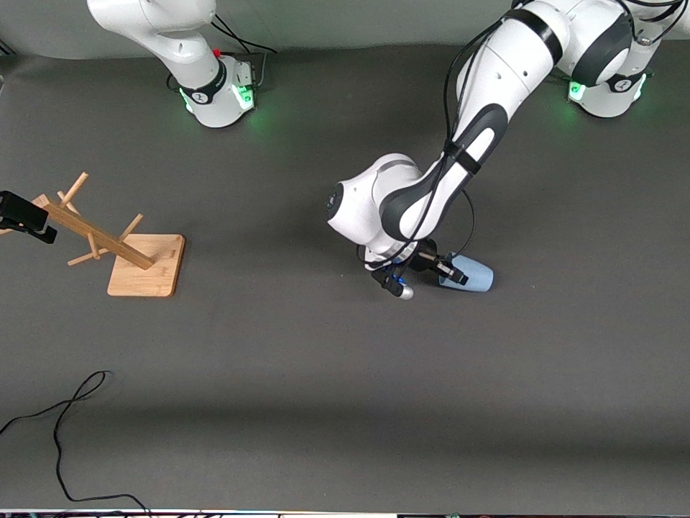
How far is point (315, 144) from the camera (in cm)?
123.7
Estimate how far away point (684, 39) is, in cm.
130.7
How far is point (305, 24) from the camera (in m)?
1.29
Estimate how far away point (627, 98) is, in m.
1.18
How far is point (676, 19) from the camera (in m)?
0.89
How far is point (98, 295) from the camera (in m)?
1.11
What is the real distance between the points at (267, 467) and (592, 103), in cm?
115.6
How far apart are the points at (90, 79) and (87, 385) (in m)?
0.88
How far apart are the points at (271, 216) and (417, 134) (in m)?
0.43
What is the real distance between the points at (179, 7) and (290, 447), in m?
0.92
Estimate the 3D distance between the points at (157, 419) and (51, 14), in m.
1.11
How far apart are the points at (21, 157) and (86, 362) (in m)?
0.63
